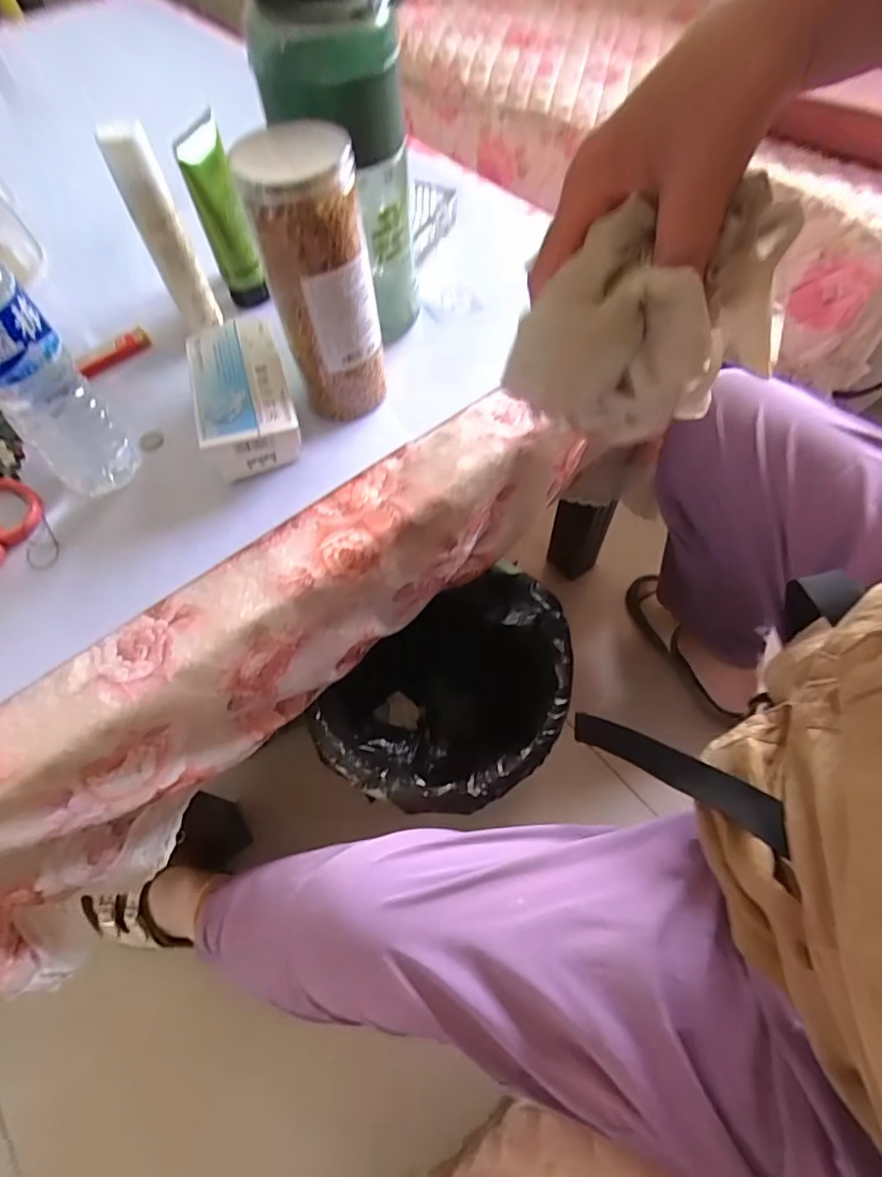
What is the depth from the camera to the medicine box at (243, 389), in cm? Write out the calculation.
Opposite edges: (218, 326), (260, 474)
True size across the view ≈ 12.4 cm
Size in pixels = √((260 - 218)² + (474 - 326)²) = 154 px
Focal length ≈ 560 px
Distance = focal length · true size / size in pixels = 560 · 12.4 / 154 = 45.1 cm
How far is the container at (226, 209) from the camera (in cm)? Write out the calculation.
Opposite edges: (190, 126), (252, 308)
True size across the view ≈ 16.7 cm
Size in pixels = √((252 - 190)² + (308 - 126)²) = 192 px
Distance = focal length · true size / size in pixels = 560 · 16.7 / 192 = 48.7 cm
